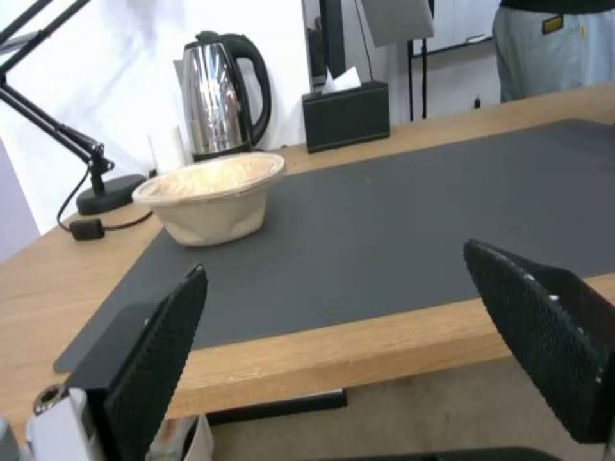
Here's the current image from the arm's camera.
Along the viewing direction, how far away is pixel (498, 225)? about 33.1 centimetres
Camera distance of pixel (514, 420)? about 106.7 centimetres
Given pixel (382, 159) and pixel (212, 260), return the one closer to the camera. pixel (212, 260)
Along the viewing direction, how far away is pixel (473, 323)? about 22.5 centimetres
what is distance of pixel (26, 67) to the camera about 76.9 centimetres
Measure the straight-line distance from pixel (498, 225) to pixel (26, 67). about 105.1 centimetres
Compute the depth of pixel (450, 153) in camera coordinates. about 55.2 centimetres
